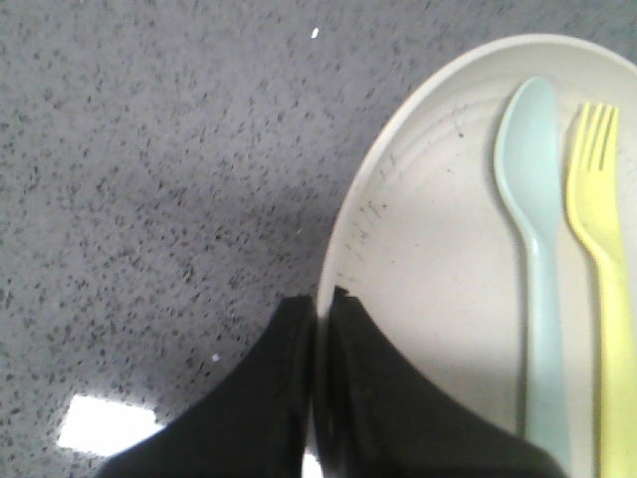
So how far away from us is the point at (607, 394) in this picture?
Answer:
That's 16.9 centimeters.
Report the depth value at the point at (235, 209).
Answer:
22.2 centimeters or so.
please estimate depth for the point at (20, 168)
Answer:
About 21.6 centimeters from the camera.
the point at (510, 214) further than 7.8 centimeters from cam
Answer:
yes
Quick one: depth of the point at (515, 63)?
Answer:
The depth is 15.9 centimeters.
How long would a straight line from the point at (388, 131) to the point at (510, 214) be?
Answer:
Approximately 6.5 centimeters.
